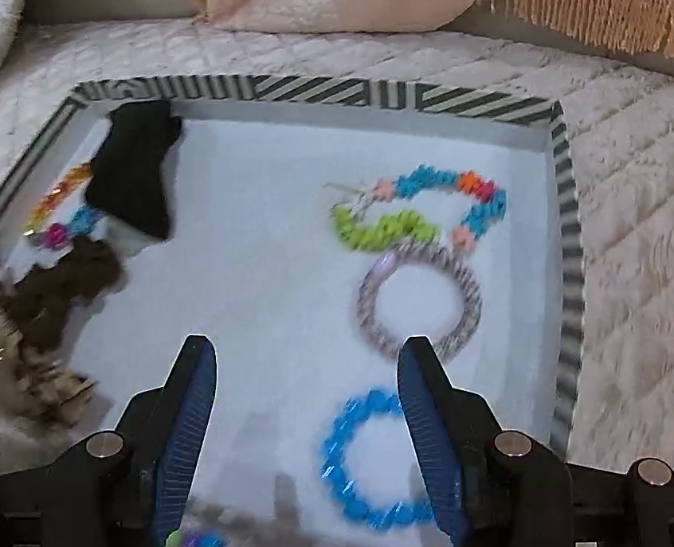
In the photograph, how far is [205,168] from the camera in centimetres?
28.8

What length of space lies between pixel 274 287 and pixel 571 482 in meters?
0.186

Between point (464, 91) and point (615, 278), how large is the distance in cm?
12.7

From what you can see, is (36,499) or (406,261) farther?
(406,261)

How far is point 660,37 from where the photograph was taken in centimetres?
26.0

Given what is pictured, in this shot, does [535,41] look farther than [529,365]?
Yes

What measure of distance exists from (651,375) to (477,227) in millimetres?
115

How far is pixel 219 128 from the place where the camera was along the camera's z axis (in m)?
0.306

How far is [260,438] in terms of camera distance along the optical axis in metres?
0.202

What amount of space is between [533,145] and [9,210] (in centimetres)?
33.1

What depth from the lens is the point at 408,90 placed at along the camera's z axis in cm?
25.8

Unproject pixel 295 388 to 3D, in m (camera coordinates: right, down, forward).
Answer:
(-0.017, 0.051, 0.212)

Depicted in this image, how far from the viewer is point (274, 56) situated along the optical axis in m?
0.351

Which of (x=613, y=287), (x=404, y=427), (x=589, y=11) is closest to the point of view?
(x=404, y=427)

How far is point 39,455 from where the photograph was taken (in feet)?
0.674

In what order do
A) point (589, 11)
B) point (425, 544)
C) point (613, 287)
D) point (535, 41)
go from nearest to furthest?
point (425, 544), point (613, 287), point (589, 11), point (535, 41)

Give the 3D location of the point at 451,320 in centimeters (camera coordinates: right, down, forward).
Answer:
(5.2, 2.2, 21.9)

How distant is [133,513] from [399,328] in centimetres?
16.6

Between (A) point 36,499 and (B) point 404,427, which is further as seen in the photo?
(B) point 404,427

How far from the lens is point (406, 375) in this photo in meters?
0.116

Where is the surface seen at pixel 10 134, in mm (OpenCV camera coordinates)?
(-295, -121, 362)

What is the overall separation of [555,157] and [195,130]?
226mm

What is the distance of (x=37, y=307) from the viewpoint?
22.6cm
